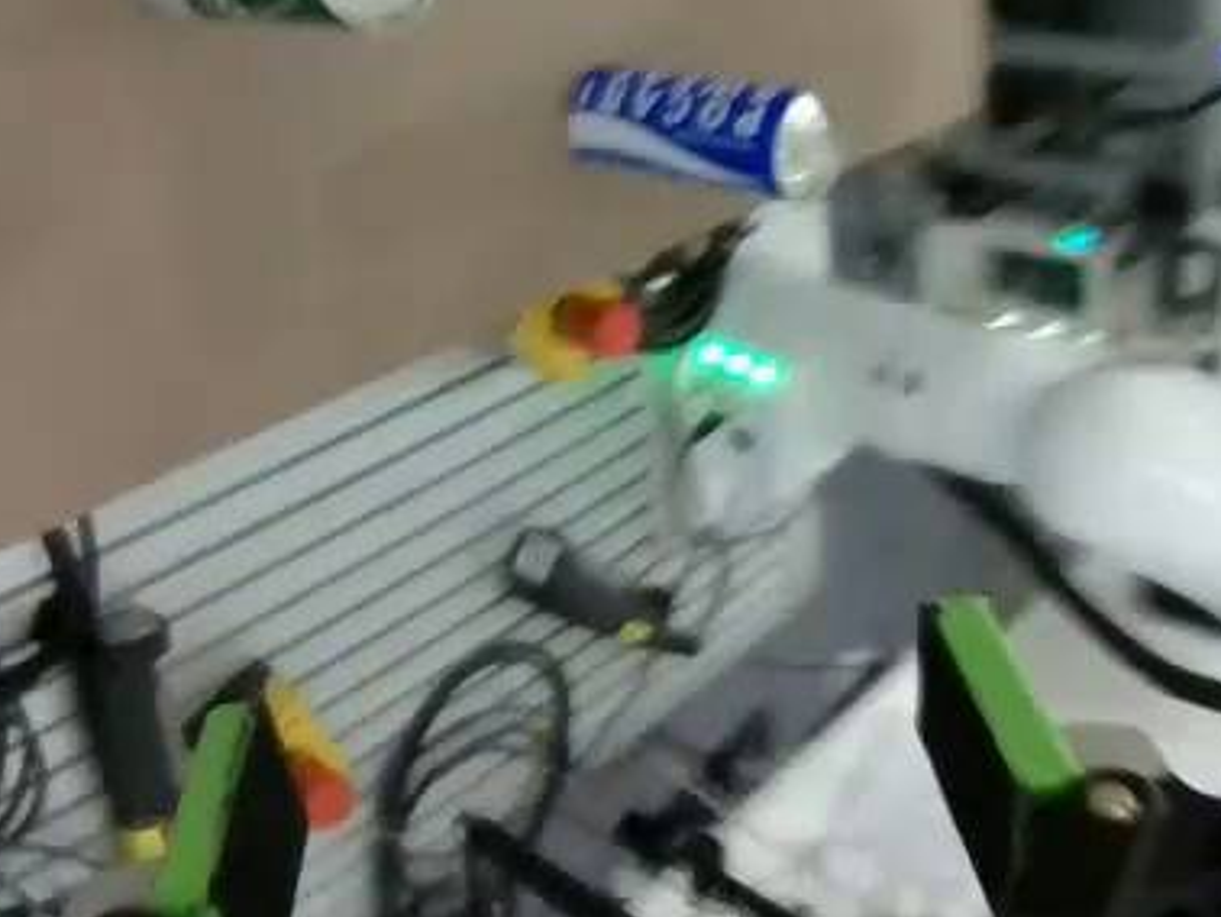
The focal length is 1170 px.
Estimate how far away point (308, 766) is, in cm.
63.4
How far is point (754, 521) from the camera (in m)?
0.986
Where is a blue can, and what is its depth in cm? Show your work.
Position in the image: (634, 117)
Edges: (699, 183), (713, 77)
Size in the image = √((713 − 699)² + (183 − 77)²) = 107 px
Physical size ≈ 4.9 cm
Distance from the camera = focal length × physical size ÷ size in the image = 1170 × 4.9 ÷ 107 = 53.6 cm
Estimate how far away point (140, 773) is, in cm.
59.9
